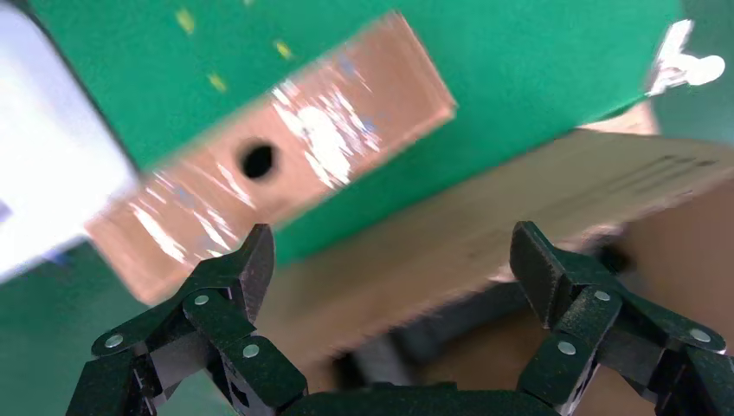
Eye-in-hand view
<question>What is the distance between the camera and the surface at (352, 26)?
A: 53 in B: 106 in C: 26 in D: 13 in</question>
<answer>D</answer>
